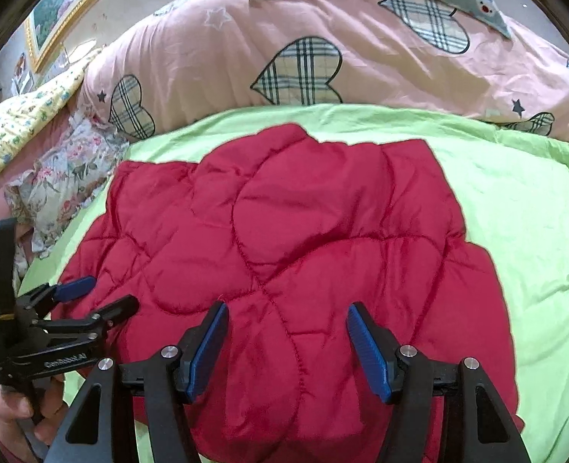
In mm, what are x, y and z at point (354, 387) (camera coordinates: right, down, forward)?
(36, 78, 96)

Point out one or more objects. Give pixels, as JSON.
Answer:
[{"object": "yellow flowered cloth", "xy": [18, 123]}]

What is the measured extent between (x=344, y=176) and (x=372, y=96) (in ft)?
1.132

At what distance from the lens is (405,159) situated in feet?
0.650

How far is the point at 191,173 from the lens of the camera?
0.256 m

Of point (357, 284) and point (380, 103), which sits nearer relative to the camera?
point (357, 284)

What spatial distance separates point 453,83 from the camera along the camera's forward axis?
12.19 inches

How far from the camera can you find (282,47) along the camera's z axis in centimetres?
36.4

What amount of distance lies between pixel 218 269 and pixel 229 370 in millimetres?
68

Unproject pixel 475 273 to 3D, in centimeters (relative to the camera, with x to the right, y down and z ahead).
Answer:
(12.8, 2.6, 11.5)

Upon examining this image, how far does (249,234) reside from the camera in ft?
0.531

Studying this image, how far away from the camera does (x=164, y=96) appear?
1.466 ft

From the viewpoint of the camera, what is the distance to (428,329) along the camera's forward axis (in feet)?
0.340

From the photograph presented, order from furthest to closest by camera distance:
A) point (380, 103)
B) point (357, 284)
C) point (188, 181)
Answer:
1. point (380, 103)
2. point (188, 181)
3. point (357, 284)

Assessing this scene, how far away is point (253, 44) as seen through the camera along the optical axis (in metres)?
0.362

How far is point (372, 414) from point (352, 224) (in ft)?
0.409

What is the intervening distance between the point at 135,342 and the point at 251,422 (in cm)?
9.5

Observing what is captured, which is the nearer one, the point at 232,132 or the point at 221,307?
the point at 221,307
